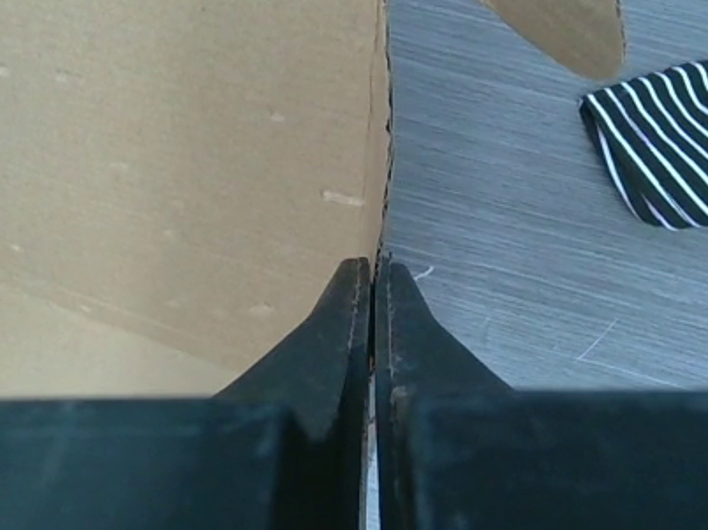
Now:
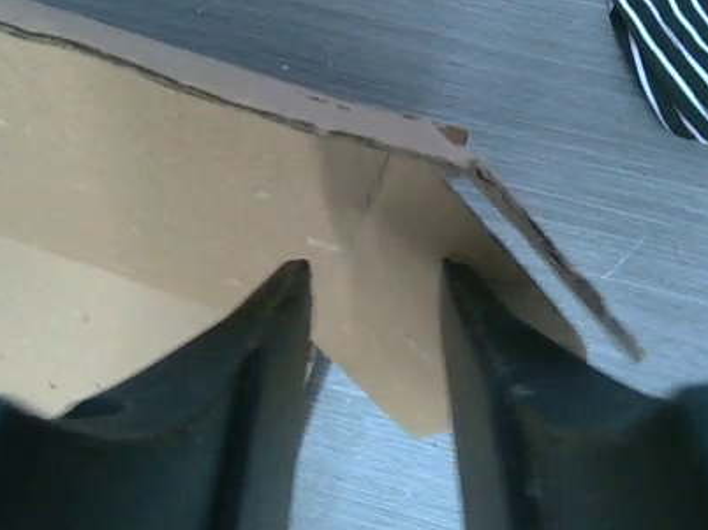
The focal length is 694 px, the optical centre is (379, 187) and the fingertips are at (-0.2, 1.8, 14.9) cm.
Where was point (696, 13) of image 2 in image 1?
[658, 109]
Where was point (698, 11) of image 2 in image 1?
[659, 108]
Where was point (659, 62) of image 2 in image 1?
[626, 153]
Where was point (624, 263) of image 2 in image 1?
[597, 344]
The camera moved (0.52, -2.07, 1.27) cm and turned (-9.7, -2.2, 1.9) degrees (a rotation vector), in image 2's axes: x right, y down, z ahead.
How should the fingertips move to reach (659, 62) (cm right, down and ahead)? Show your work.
Same point in image 1: (626, 153)
Lens distortion: small
Without the rotation = (626, 153) rotated by (9.7, 2.2, -1.9) degrees = (660, 23)
Shift in y = 23 − 62 = -39 px
Pixels from centre = 23 − 187 = -164 px
Depth = (focal length × move down − pixels from centre × move ahead) / shift = (694 × (-2.07) − (-164) × 1.27) / (-39) = (-1436.58 − (-208.28)) / (-39) = -1228.3 / (-39) = 31.5 cm
Right of the camera = (x − centre x) × depth / focal length = (659 − 379) × 31.5 / 694 = 12.7 cm
Down from the camera = (y − centre y) × depth / focal length = (62 − 187) × 31.5 / 694 = -5.7 cm
From the fingertips = (right, down, depth) − fingertips = (12.7, -5.7, 31.5) − (-0.2, 1.8, 14.9) = (12.9, -7.5, 16.6) cm
Between the fingers? no
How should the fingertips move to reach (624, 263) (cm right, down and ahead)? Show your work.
Same point in image 1: (597, 344)
Lens distortion: small
Without the rotation = (597, 344) rotated by (9.7, 2.2, -1.9) degrees = (625, 218)
Shift in y = 218 − 263 = -45 px
Pixels from centre = 218 − 187 = 31 px
Depth = (focal length × move down − pixels from centre × move ahead) / shift = (694 × (-2.07) − 31 × 1.27) / (-45) = (-1436.58 − 39.37) / (-45) = -1475.95 / (-45) = 32.8 cm
Right of the camera = (x − centre x) × depth / focal length = (624 − 379) × 32.8 / 694 = 11.6 cm
Down from the camera = (y − centre y) × depth / focal length = (263 − 187) × 32.8 / 694 = 3.6 cm
From the fingertips = (right, down, depth) − fingertips = (11.6, 3.6, 32.8) − (-0.2, 1.8, 14.9) = (11.8, 1.8, 17.9) cm
Between the fingers? no
